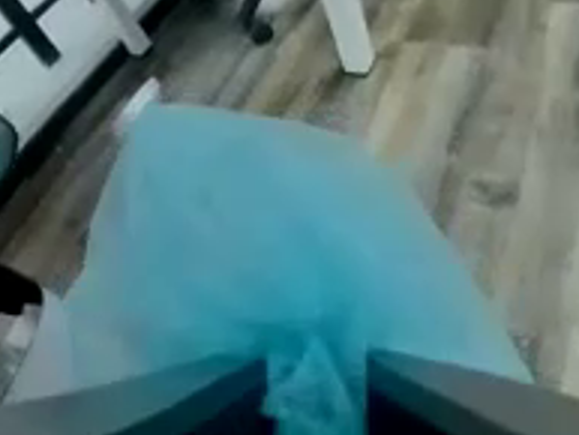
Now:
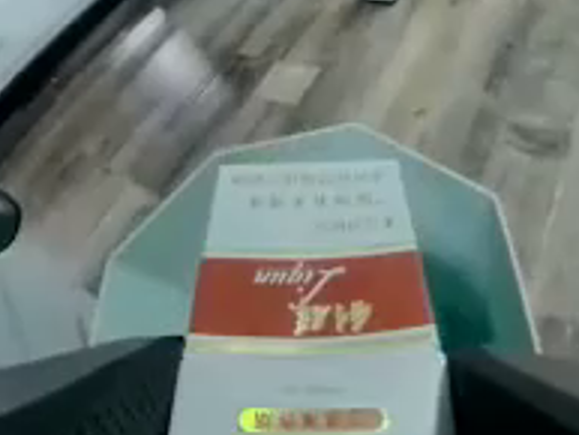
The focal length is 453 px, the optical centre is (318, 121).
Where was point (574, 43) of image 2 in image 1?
[521, 107]
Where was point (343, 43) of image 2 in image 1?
[325, 113]
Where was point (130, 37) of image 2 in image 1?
[128, 106]
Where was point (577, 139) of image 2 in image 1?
[525, 190]
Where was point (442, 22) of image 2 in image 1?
[410, 91]
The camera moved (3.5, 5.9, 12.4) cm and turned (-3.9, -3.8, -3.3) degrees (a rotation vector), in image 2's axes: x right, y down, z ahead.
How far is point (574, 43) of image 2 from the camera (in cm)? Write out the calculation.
Match in image 1: (521, 107)
Lens distortion: too large to triangulate
Estimated depth ≈ 60.3 cm
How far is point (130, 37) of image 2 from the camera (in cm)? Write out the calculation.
Match in image 1: (128, 106)
Lens distortion: too large to triangulate
Estimated depth ≈ 99.8 cm
